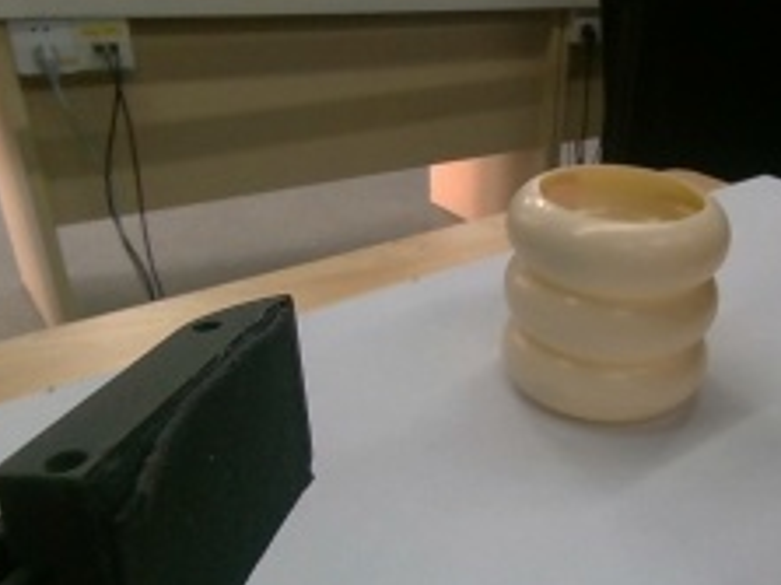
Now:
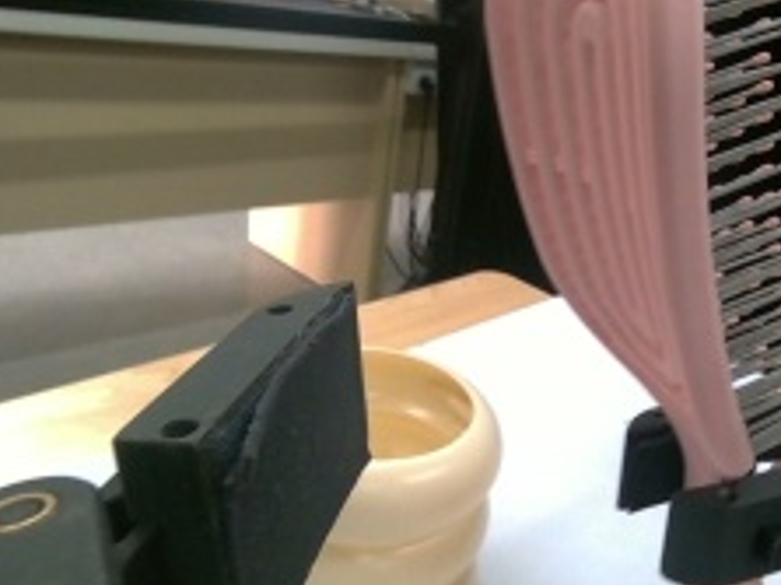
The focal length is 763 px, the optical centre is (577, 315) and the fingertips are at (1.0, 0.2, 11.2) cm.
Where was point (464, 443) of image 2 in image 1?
[696, 219]
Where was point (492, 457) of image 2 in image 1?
[722, 237]
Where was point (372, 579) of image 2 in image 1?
[623, 331]
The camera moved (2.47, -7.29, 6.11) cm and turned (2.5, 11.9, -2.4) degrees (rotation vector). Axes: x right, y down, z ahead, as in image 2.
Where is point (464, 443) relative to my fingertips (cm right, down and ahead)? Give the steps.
Same point in image 1: (696, 219)
Lens distortion: small
With the camera's turn undone = (696, 219) rotated by (-2.5, -11.9, 2.4) degrees = (540, 255)
Shift in y = 255 - 443 = -188 px
Pixels from centre = 255 - 315 = -60 px
Depth = (focal length * move down - pixels from centre * move ahead) / shift = (763 * (-7.29) - (-60) * 6.11) / (-188) = (-5562.27 - (-366.6)) / (-188) = -5195.67 / (-188) = 27.6 cm
Right of the camera = (x - centre x) * depth / focal length = (464 - 577) * 27.6 / 763 = -4.1 cm
Down from the camera = (y - centre y) * depth / focal length = (443 - 315) * 27.6 / 763 = 4.6 cm
Offset = (right, down, depth) - fingertips = (-4.1, 4.6, 27.6) - (1.0, 0.2, 11.2) = (-5.1, 4.4, 16.4) cm
Would closing now pinch that exact spot? no
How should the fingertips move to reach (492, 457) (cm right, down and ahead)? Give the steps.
Same point in image 1: (722, 237)
Lens distortion: small
With the camera's turn undone = (722, 237) rotated by (-2.5, -11.9, 2.4) degrees = (564, 274)
Shift in y = 274 - 457 = -183 px
Pixels from centre = 274 - 315 = -41 px
Depth = (focal length * move down - pixels from centre * move ahead) / shift = (763 * (-7.29) - (-41) * 6.11) / (-183) = (-5562.27 - (-250.51)) / (-183) = -5311.76 / (-183) = 29.0 cm
Right of the camera = (x - centre x) * depth / focal length = (492 - 577) * 29.0 / 763 = -3.2 cm
Down from the camera = (y - centre y) * depth / focal length = (457 - 315) * 29.0 / 763 = 5.4 cm
Offset = (right, down, depth) - fingertips = (-3.2, 5.4, 29.0) - (1.0, 0.2, 11.2) = (-4.2, 5.2, 17.8) cm
Would closing now pinch that exact spot? no
